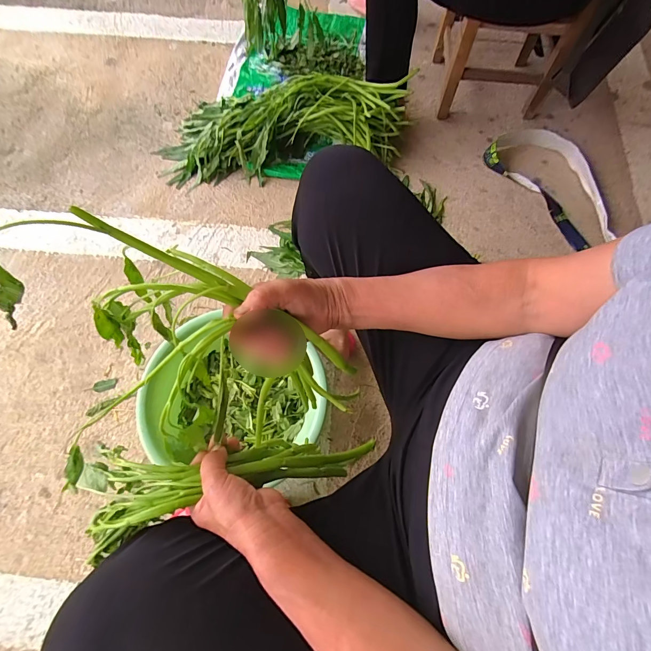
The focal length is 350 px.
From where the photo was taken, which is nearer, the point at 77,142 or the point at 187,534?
the point at 187,534

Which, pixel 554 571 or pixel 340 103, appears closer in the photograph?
pixel 554 571

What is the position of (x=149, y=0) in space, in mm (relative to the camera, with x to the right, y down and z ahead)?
(-537, -989, 1057)

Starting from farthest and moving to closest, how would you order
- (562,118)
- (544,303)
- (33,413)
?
(562,118)
(33,413)
(544,303)

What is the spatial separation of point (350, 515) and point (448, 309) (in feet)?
0.787

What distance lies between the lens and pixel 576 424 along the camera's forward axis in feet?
0.733

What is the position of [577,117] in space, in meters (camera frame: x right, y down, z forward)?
(0.780, -0.645, 1.073)

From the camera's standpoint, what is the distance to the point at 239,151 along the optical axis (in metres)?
0.886

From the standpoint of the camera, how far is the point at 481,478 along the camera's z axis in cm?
26.1

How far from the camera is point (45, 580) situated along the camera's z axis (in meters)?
0.649

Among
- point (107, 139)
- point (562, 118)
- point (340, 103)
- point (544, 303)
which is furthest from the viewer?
point (562, 118)

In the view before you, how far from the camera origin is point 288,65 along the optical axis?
1035 mm

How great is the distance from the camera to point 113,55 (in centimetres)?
99.4

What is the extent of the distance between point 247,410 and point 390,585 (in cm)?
45.6

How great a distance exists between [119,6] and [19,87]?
39.8 cm

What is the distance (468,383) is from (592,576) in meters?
0.155

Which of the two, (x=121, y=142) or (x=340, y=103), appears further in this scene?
(x=121, y=142)

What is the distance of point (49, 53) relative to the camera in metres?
0.987

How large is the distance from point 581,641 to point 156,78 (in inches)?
52.32

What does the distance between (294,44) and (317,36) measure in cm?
8.0

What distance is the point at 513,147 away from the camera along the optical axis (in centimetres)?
100.5

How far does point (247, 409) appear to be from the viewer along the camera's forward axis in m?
0.708

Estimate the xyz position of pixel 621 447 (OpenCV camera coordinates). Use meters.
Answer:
(0.171, 0.071, 0.200)
